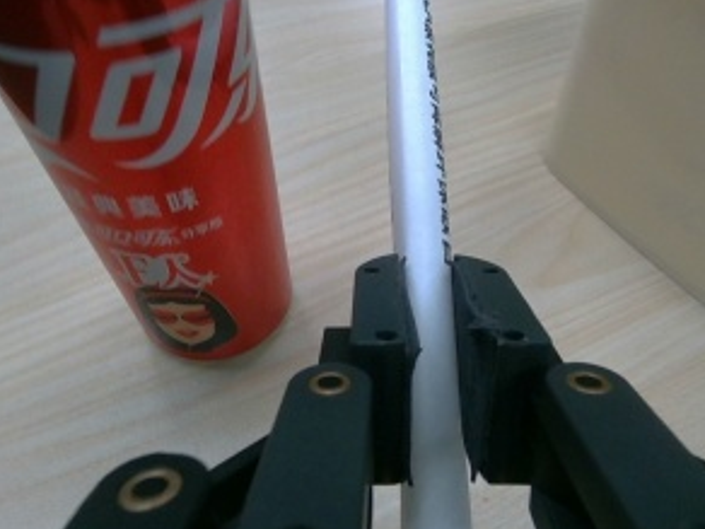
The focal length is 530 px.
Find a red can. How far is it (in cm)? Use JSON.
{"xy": [114, 54], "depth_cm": 9.3}
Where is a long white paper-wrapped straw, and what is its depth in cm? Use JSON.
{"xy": [433, 501], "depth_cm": 8.1}
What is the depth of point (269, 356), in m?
0.190
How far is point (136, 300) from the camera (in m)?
0.156
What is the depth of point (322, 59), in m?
0.310
